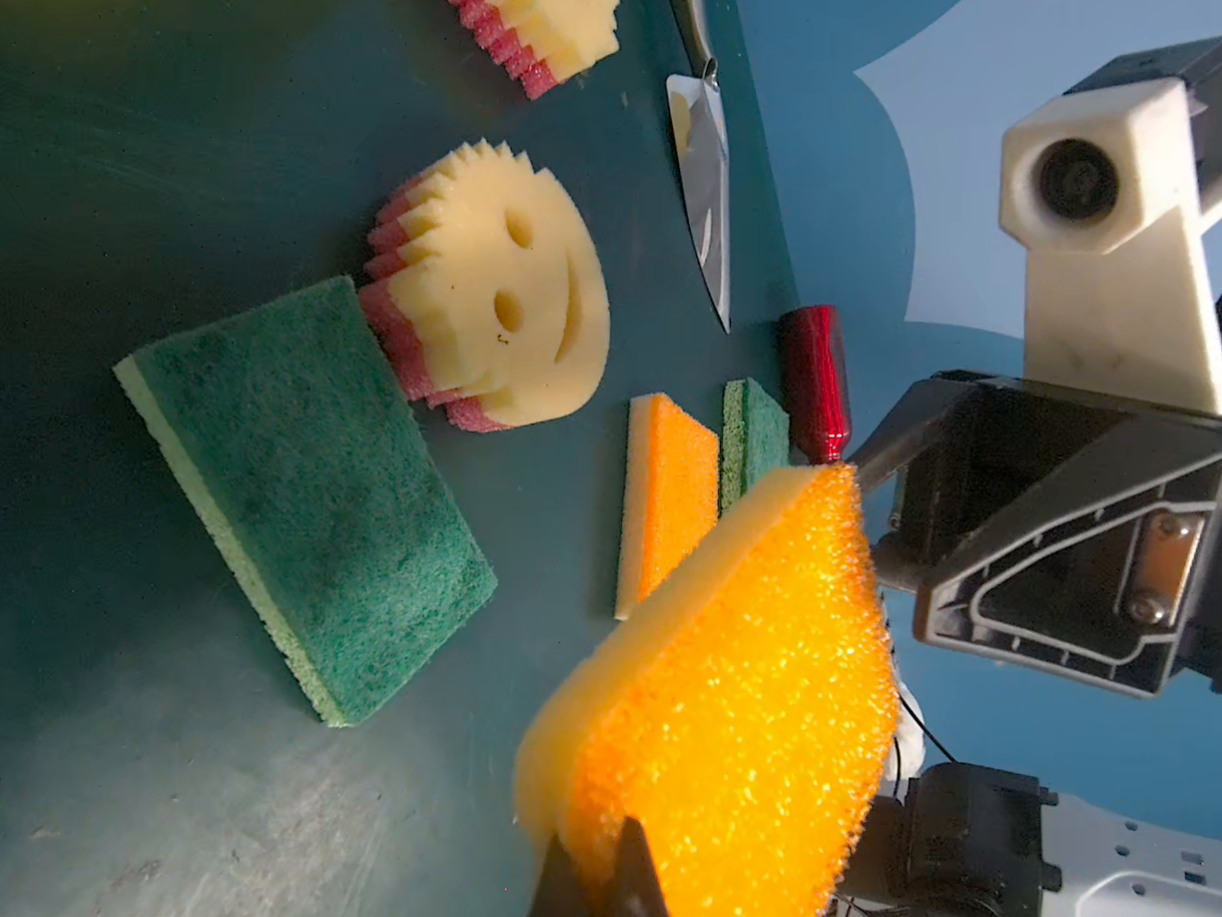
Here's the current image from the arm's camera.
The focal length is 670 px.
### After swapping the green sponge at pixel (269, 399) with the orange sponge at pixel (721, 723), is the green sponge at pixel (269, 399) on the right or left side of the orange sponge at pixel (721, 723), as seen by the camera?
Right.

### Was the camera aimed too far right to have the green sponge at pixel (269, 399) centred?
Yes.

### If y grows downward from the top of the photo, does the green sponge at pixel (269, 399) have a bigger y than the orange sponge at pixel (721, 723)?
No.

